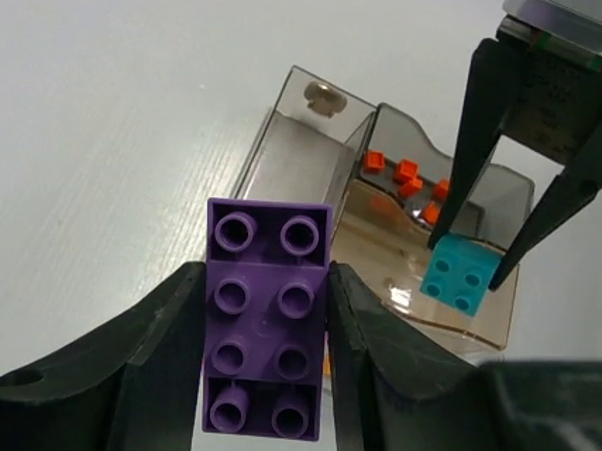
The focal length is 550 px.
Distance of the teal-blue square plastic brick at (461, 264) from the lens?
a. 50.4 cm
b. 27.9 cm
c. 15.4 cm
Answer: b
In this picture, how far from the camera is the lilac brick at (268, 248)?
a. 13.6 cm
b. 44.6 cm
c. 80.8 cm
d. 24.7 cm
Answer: a
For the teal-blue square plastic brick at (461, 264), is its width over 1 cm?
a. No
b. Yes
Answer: b
